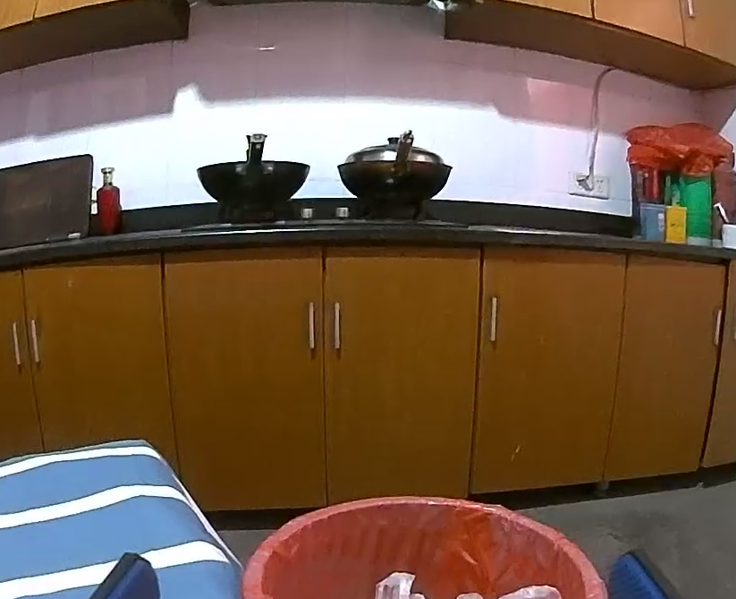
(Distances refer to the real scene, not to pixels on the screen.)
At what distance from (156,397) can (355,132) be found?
1065mm

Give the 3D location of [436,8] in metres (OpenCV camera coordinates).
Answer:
(0.232, -1.064, 1.781)

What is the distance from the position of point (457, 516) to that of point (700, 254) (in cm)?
126.5

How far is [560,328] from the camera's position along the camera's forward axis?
1351mm

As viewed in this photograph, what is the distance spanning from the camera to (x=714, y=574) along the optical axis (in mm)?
1017

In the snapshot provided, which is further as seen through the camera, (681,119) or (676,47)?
(681,119)

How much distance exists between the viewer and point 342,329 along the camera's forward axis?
1.293m

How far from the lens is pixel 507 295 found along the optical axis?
1327 millimetres

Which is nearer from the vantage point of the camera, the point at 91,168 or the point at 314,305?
the point at 314,305

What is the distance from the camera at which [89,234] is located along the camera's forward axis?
5.532ft

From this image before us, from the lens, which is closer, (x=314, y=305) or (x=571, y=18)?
(x=314, y=305)

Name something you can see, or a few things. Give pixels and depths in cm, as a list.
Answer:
- red-lined waste basket (424,540): 50.5 cm
- red bottle (108,200): 164.6 cm

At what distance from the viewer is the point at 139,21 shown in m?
1.477

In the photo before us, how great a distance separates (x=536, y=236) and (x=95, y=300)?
1074 mm

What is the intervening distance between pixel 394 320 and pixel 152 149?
3.477 feet

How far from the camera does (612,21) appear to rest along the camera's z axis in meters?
1.474

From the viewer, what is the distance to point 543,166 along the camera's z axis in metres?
1.872

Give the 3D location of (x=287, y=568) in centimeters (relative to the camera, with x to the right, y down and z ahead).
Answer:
(-7.0, 22.4, 42.2)
